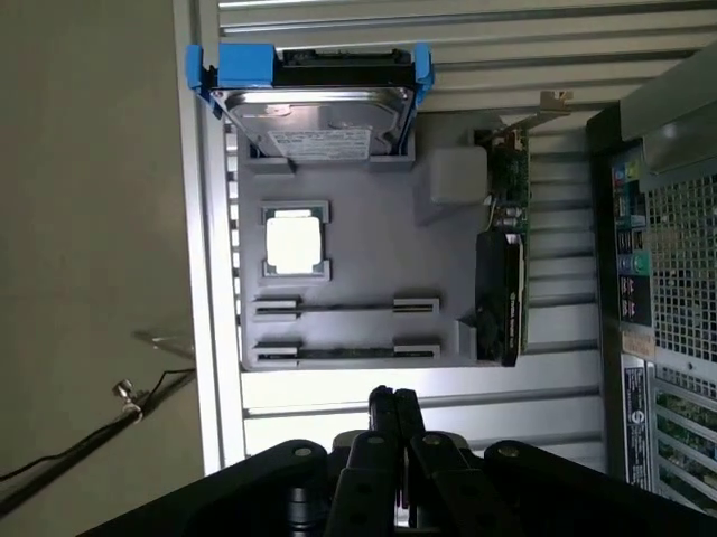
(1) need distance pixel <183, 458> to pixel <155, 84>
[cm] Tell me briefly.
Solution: Around 104.4cm, point to point.
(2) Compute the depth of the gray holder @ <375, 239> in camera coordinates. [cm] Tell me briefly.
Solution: Close to 35.7cm.
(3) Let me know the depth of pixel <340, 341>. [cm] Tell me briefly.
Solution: Looks like 35.8cm.
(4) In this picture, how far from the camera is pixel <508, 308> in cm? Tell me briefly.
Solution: Roughly 28.7cm.
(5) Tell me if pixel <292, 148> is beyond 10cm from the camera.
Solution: Yes
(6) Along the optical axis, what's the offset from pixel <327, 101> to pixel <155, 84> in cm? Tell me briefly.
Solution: 99.3cm more distance.
